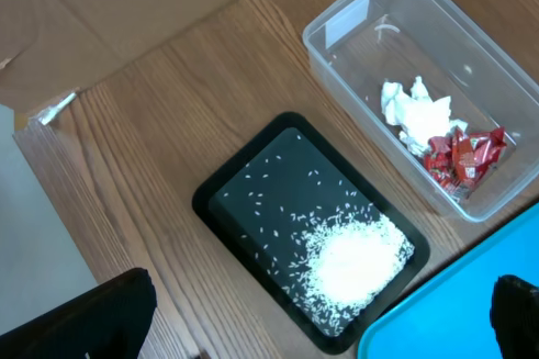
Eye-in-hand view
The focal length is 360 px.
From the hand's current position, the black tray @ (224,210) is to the left.
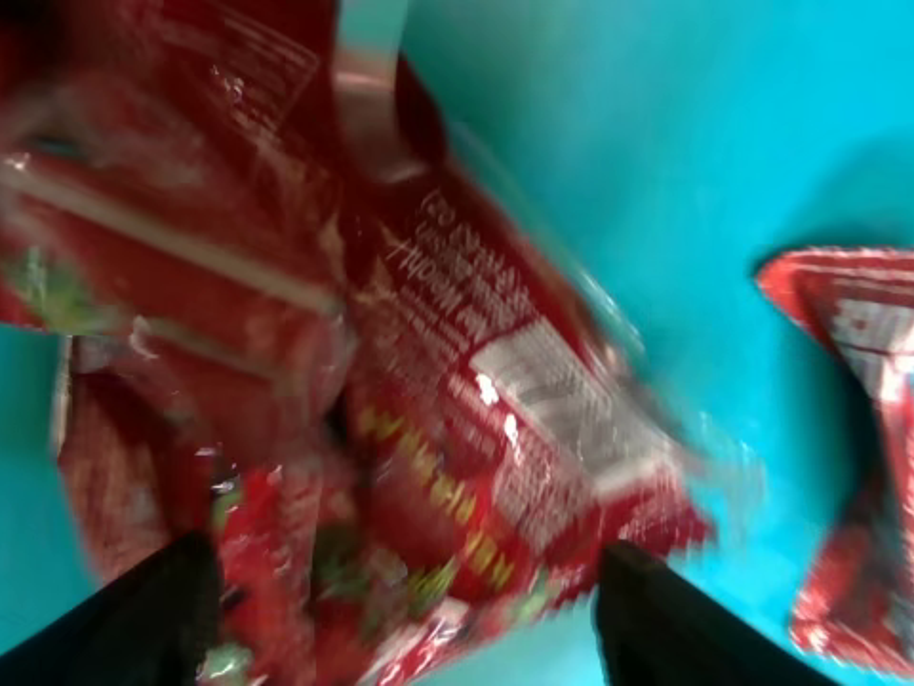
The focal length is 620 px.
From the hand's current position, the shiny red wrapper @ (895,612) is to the right.
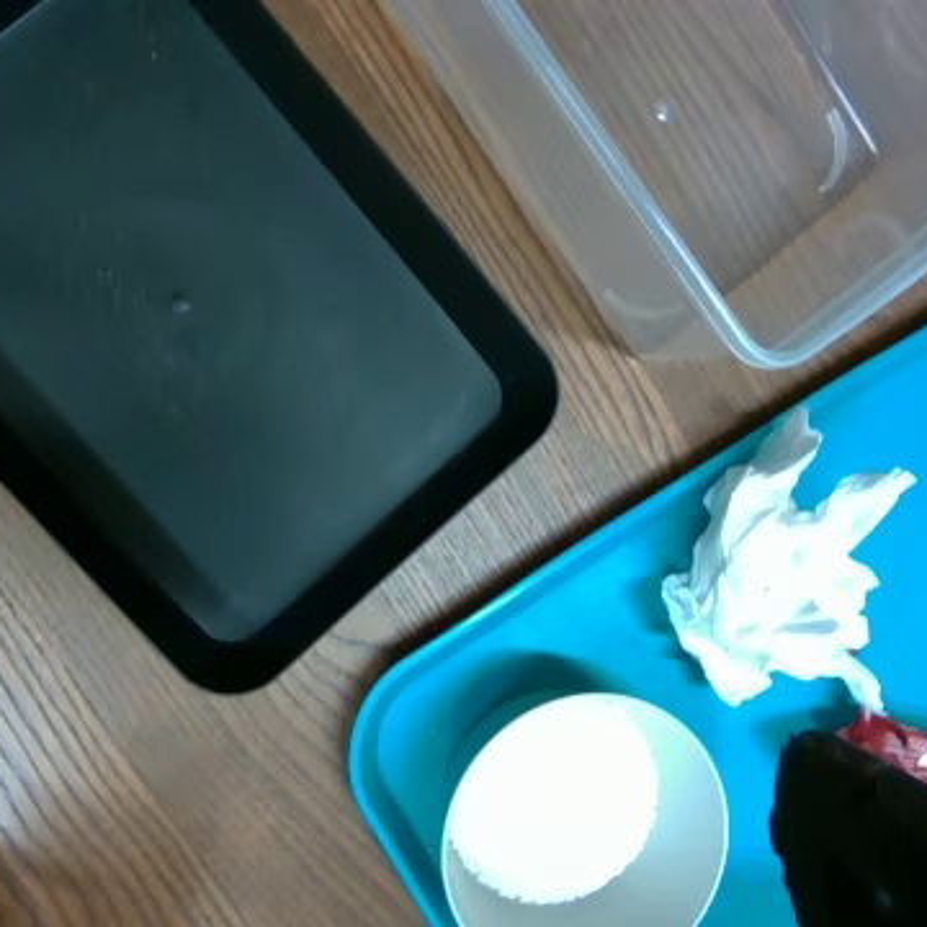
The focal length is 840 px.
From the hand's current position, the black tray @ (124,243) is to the left.
